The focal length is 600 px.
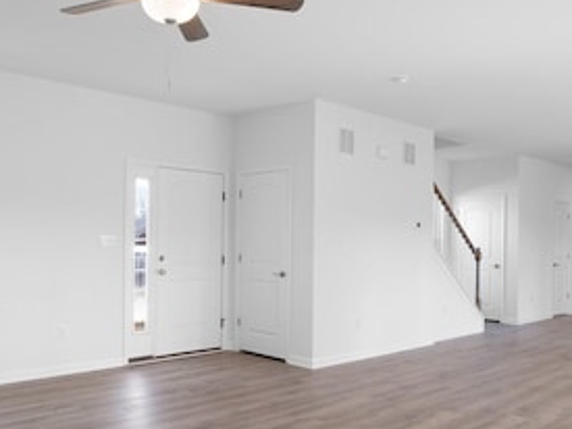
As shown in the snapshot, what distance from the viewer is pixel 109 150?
6.07m

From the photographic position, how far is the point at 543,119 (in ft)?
24.1

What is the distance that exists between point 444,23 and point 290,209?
9.44 feet

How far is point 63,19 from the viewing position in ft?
13.2

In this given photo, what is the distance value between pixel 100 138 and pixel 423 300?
15.1 feet

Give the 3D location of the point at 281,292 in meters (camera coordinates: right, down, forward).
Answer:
(-0.07, 0.87, 6.64)

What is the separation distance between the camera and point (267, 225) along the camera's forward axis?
6803 mm

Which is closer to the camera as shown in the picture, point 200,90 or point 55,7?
point 55,7

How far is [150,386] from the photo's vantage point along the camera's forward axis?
209 inches

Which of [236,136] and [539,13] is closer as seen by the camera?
[539,13]

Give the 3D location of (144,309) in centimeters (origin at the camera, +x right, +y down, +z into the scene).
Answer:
(-155, 103, 638)

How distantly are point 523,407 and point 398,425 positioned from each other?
1.29 m

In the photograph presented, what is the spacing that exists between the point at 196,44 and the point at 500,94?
3227 mm

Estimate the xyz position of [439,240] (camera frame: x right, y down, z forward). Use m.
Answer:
(2.61, 0.46, 10.62)

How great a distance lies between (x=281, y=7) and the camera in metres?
2.96

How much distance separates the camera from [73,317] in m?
5.74

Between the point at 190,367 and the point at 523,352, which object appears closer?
the point at 190,367

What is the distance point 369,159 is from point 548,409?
3.27m

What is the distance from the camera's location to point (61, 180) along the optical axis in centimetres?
568

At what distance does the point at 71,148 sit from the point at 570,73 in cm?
460

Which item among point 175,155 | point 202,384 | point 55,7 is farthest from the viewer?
point 175,155

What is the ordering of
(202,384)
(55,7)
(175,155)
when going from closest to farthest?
(55,7) → (202,384) → (175,155)

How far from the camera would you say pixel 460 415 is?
4741mm
